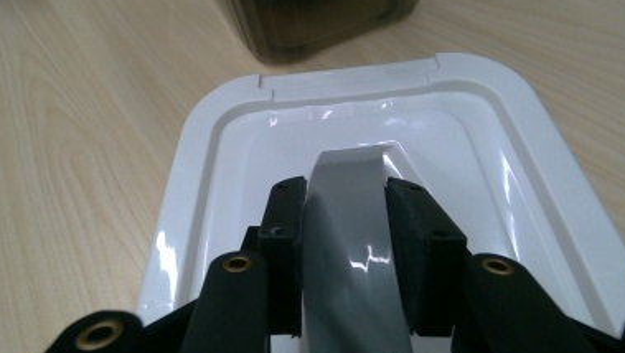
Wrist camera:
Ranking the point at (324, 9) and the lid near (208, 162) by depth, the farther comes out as the point at (324, 9).
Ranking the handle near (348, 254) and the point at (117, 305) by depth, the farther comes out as the point at (117, 305).
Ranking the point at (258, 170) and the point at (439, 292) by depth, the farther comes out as the point at (258, 170).
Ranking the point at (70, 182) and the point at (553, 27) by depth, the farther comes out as the point at (553, 27).
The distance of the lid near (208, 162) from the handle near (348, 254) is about 4.6 in.
